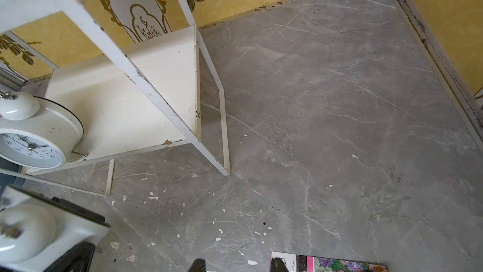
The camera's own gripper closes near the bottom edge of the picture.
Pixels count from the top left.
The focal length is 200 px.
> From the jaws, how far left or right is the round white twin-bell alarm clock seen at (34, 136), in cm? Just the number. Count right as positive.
-22.9
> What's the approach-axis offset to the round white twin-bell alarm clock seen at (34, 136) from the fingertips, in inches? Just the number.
5.8
